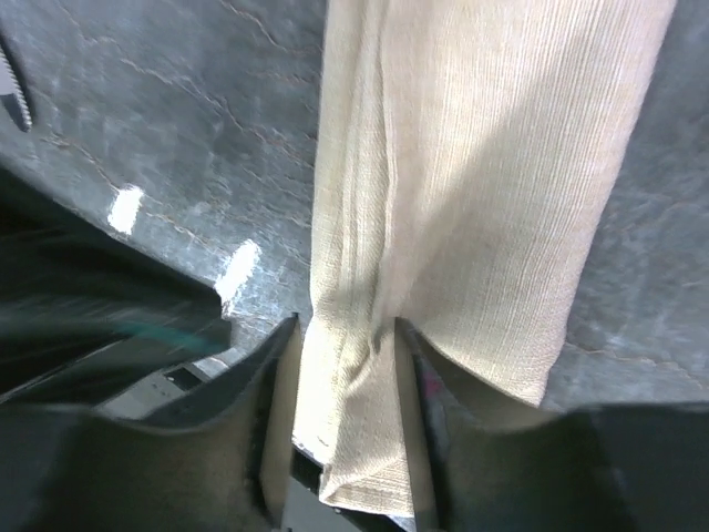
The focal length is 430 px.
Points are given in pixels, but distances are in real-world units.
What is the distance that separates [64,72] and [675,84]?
21.4cm

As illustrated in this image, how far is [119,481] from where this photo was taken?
3.9cm

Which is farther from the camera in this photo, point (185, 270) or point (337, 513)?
point (337, 513)

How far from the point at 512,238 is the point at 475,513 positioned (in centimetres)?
8.5

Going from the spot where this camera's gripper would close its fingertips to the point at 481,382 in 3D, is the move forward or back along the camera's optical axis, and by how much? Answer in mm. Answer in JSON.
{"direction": "back", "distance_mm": 60}

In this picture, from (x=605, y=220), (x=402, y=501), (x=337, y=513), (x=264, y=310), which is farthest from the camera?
(x=337, y=513)

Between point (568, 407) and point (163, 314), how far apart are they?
14.9 centimetres

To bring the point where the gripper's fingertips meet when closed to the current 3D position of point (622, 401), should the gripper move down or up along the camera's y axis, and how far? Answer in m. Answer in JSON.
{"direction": "down", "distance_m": 0.029}

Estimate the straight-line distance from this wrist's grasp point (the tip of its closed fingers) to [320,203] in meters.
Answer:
0.044

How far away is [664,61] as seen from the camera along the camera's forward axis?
11.2 centimetres

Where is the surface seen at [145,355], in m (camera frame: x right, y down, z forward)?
(-0.061, 0.026, 0.127)

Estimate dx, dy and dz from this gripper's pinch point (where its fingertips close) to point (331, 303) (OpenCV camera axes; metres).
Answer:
(-0.006, -0.008, 0.007)

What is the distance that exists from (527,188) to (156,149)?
0.143 m

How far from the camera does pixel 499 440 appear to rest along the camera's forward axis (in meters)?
0.044

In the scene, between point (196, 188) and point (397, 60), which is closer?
point (397, 60)

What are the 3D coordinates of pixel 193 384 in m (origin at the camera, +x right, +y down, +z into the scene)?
(-0.088, 0.064, 0.238)

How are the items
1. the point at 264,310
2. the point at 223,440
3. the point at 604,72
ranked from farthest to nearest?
the point at 264,310
the point at 604,72
the point at 223,440

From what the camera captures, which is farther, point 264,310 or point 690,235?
point 264,310

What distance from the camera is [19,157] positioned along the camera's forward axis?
0.204 metres

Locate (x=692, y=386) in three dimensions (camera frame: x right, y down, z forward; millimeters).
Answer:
(116, 41, 146)

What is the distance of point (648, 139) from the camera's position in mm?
120

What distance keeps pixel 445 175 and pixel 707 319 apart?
9.5 cm

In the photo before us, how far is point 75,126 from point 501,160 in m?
0.175

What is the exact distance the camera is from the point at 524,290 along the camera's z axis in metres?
0.133

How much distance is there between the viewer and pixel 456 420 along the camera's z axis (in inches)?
2.57

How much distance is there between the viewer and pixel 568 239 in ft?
0.415

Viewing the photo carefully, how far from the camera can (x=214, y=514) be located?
0.062 metres
